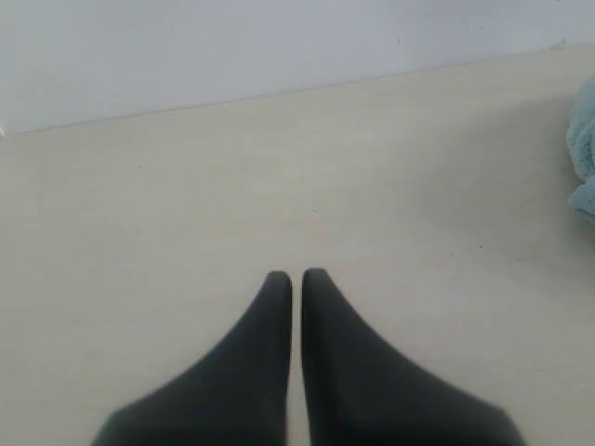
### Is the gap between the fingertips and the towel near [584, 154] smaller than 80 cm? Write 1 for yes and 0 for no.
1

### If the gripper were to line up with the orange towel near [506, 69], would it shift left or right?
I can't see the orange towel here.

